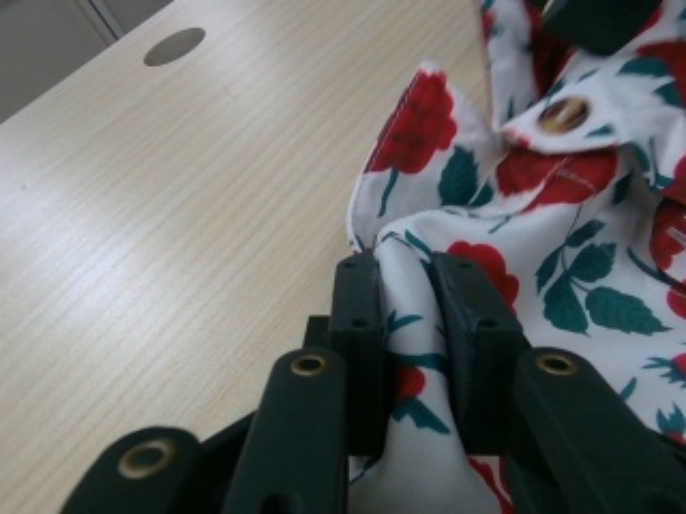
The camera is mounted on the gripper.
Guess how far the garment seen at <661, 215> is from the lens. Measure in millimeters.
123mm.
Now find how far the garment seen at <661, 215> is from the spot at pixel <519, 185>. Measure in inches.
1.7in.
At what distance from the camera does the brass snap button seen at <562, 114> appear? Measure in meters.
0.115m.
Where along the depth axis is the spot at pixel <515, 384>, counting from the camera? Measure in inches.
2.6in.
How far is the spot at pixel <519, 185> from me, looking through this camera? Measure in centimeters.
11.8cm.
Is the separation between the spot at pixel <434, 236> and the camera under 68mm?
No.
